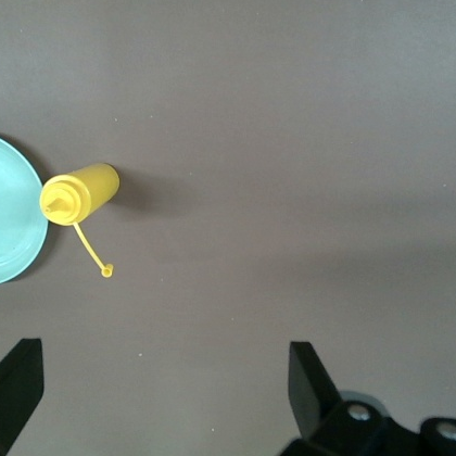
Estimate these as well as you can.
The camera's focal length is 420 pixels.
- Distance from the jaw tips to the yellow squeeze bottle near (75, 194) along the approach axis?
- Measured along the approach axis, the fingertips are short of the yellow squeeze bottle near (75, 194) by 21.5cm.
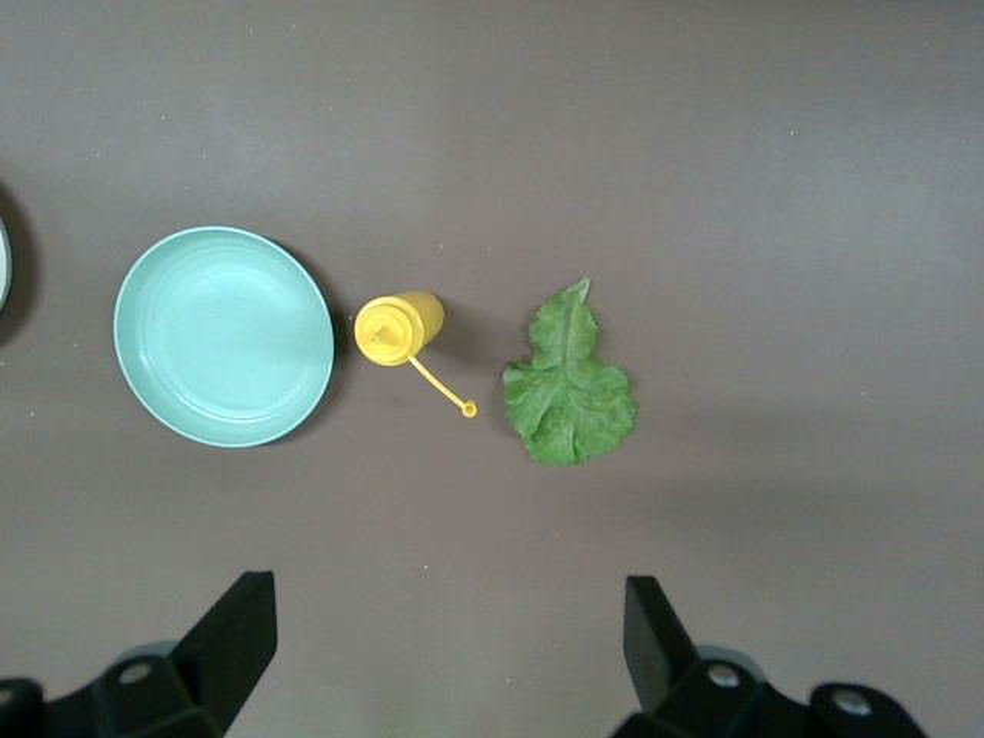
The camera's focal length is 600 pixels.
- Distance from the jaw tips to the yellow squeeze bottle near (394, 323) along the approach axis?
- Measured along the approach axis, the fingertips are short of the yellow squeeze bottle near (394, 323) by 24.0cm.
